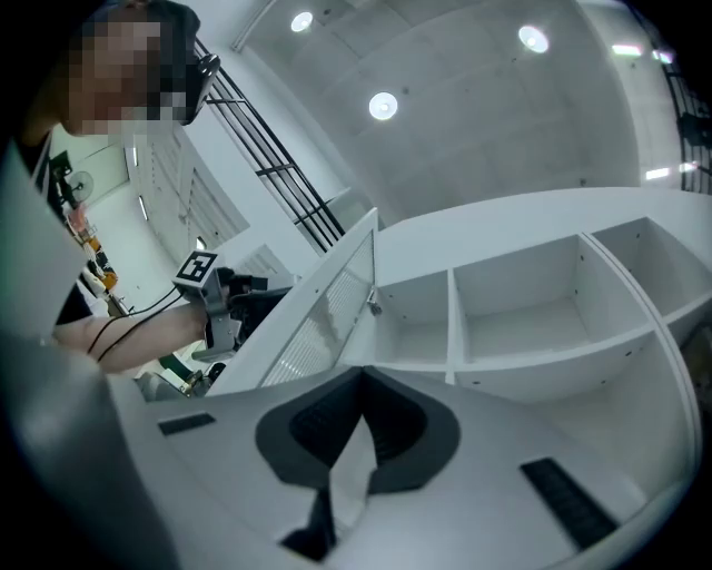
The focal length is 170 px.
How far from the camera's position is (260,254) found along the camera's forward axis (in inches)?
61.72

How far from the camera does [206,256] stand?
18.5 cm

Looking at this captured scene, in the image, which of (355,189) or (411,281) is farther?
(355,189)

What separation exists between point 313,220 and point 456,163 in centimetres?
364.7

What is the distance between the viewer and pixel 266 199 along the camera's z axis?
1.51 metres

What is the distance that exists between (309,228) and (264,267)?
0.82 meters

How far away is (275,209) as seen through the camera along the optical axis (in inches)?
62.05

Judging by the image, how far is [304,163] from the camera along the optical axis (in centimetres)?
261.0

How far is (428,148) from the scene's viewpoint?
10.329 feet

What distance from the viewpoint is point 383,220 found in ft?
11.87

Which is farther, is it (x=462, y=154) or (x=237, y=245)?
(x=462, y=154)

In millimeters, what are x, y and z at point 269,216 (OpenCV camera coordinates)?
(-938, -687, 1521)

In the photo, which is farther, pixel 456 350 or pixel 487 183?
pixel 487 183

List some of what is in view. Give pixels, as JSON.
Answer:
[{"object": "cabinet door", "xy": [316, 316]}]

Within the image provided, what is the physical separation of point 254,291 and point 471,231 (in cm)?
128.9

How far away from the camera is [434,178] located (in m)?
3.58

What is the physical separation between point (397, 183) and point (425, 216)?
2768 millimetres

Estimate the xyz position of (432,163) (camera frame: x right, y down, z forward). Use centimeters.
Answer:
(170.2, -290.7, 335.3)
